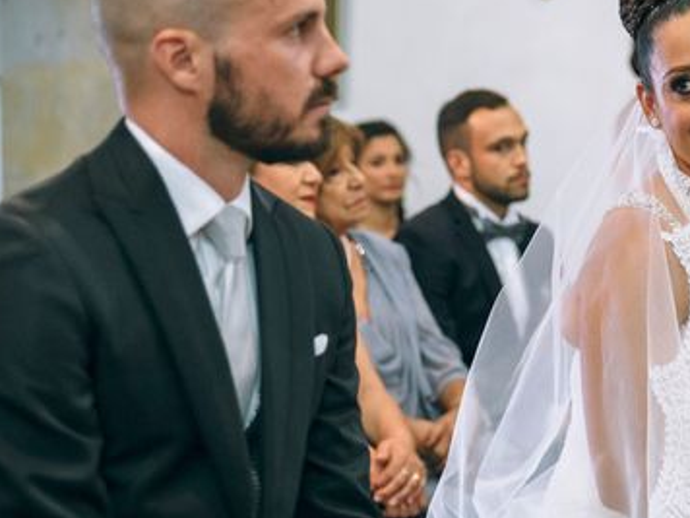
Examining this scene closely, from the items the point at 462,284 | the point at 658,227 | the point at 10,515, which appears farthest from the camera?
the point at 462,284

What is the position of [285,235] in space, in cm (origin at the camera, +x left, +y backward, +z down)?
(8, -233, -3)

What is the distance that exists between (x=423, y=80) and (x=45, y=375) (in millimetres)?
6650

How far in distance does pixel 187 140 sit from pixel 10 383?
39 centimetres

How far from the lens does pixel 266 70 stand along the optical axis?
216 cm

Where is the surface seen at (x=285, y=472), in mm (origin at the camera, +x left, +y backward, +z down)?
(74, -2191, 270)

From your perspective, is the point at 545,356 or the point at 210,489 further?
the point at 545,356

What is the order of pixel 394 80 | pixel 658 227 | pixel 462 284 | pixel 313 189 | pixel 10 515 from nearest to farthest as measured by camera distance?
pixel 10 515, pixel 658 227, pixel 313 189, pixel 462 284, pixel 394 80

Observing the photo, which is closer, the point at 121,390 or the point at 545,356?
the point at 121,390

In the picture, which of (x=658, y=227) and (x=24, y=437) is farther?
(x=658, y=227)

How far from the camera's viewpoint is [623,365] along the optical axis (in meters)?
3.11

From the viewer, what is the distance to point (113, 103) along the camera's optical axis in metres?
8.05

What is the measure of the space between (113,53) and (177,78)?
0.33 feet

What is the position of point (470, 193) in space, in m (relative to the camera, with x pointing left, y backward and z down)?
(-0.51, -6.95, -0.27)

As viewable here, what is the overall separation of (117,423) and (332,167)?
341cm

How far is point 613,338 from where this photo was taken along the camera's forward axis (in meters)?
3.13

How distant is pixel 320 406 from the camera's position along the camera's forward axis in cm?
239

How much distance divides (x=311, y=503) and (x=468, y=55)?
6.24m

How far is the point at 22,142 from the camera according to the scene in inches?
335

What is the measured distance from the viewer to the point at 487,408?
354 centimetres

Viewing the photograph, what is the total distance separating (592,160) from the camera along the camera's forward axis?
11.4 feet

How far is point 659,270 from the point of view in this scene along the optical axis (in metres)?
3.13

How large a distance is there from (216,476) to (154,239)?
11.8 inches
